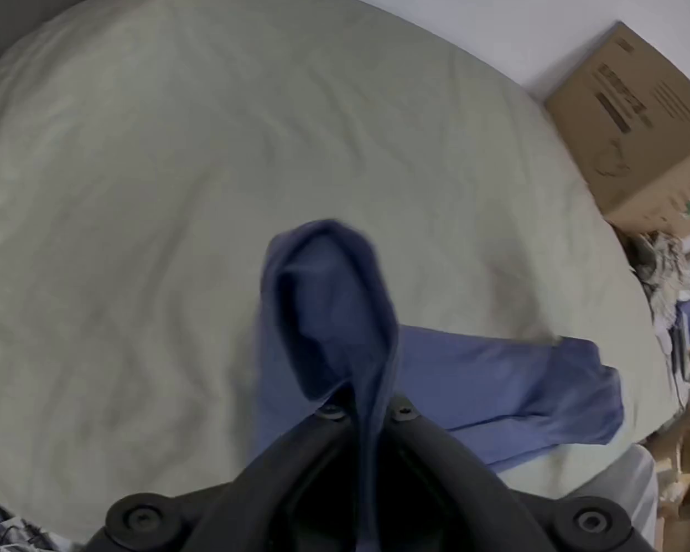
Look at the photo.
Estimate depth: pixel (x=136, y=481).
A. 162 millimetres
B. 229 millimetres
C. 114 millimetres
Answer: A
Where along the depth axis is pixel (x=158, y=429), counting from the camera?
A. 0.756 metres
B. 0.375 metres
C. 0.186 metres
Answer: C
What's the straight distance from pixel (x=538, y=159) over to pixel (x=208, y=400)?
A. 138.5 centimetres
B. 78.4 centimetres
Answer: B
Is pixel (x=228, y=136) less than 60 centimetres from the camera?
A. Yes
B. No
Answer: A
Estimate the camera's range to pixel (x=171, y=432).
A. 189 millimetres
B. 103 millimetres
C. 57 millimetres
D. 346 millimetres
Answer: A
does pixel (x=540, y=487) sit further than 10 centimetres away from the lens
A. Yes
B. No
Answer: A
